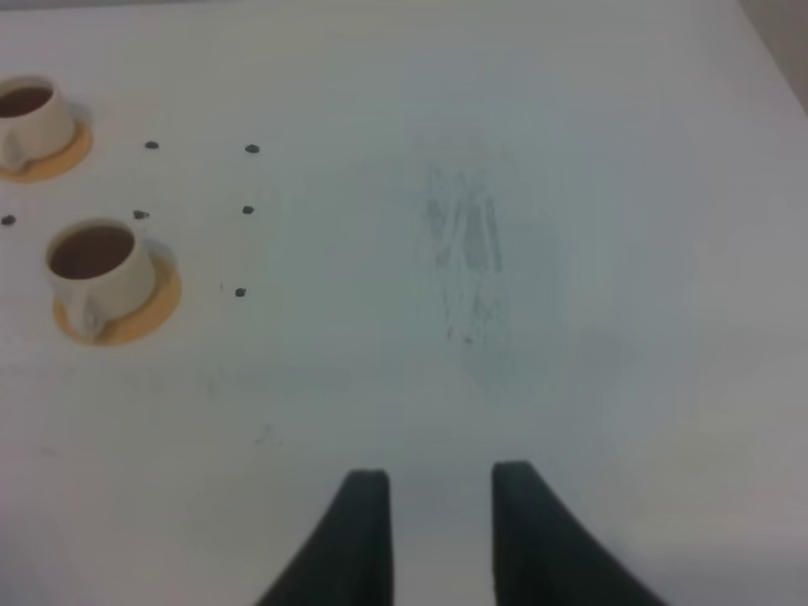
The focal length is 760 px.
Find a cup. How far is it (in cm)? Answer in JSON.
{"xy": [99, 270], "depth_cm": 44.4}
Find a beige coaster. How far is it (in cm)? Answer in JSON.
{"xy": [144, 321], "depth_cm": 44.6}
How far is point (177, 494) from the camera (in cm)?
38.1
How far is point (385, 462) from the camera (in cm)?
38.9
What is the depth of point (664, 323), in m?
0.440
